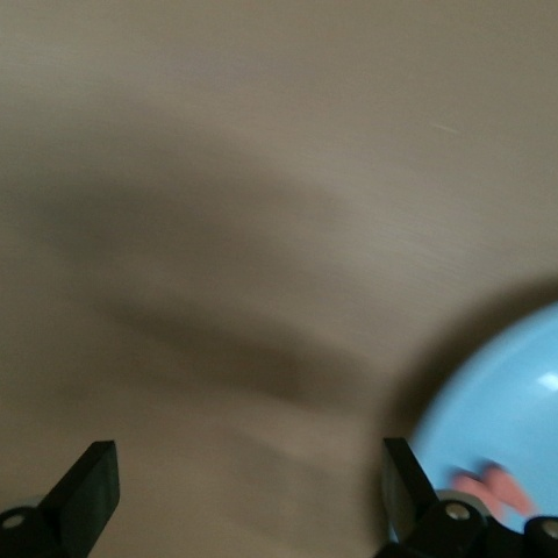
tool tip to the blue plate at pixel (550,403) along axis: 3 centimeters
the blue plate at pixel (550,403) left/right of gripper: right
